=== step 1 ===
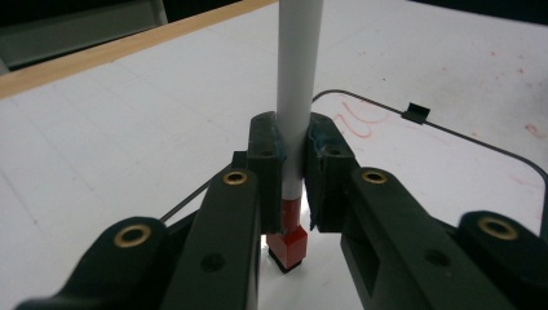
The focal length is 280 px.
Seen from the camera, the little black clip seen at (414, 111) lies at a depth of 21.8 cm.
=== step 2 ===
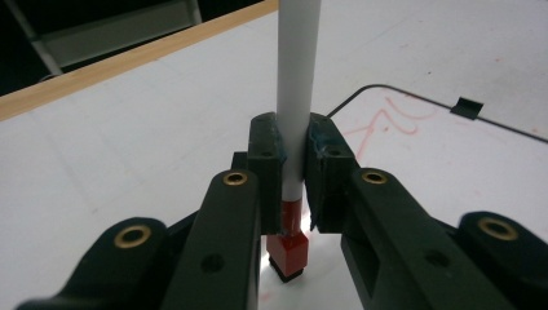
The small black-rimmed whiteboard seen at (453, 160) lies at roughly 16.9 cm from the camera.
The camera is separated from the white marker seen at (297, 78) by 8.9 cm.
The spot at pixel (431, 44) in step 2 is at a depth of 28.7 cm.
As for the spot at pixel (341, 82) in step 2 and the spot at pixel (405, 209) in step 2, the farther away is the spot at pixel (341, 82) in step 2.
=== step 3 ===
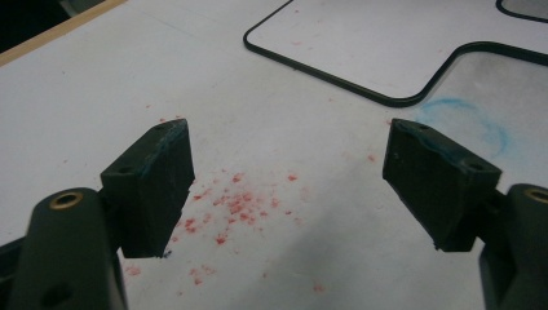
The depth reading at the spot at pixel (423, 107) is 17.2 cm.
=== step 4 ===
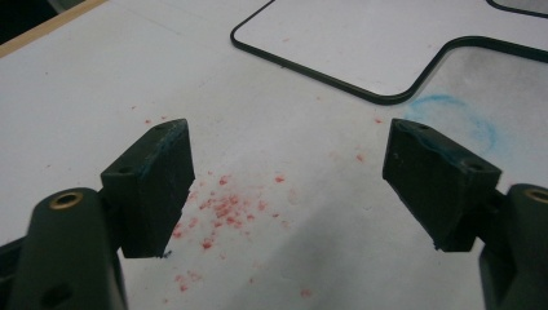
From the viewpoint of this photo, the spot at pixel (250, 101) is 19.4 cm away.
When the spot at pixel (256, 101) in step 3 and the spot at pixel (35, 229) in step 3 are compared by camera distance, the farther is the spot at pixel (256, 101) in step 3.
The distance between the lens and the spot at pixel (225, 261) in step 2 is 5.1 cm.
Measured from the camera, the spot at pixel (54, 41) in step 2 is 123.5 cm away.
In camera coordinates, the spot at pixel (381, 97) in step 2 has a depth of 21.9 cm.
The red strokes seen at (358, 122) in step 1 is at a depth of 20.8 cm.
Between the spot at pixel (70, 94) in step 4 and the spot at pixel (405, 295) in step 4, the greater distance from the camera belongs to the spot at pixel (70, 94) in step 4.
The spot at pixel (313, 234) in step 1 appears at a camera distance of 14.2 cm.
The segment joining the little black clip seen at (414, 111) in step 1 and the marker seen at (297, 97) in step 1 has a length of 16.2 cm.
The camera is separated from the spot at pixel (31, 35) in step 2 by 117.2 cm.
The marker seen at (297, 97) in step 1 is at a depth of 9.2 cm.
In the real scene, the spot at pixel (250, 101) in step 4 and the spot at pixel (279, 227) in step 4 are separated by 9.4 cm, point to point.
